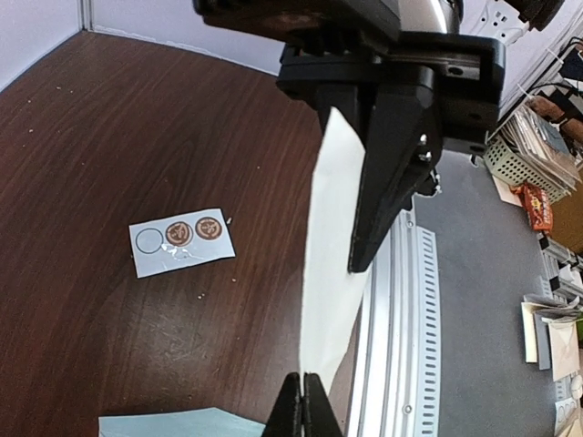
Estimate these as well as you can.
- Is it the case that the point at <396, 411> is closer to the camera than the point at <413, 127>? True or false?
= false
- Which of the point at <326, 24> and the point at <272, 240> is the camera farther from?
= point at <272, 240>
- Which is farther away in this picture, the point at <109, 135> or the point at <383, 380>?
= point at <109, 135>
